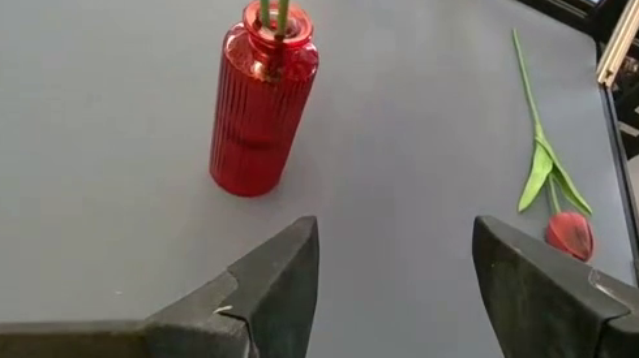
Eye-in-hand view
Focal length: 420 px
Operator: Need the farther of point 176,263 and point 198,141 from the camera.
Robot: point 198,141
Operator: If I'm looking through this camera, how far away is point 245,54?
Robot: roughly 21.4 centimetres
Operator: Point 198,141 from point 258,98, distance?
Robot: roughly 11.1 centimetres
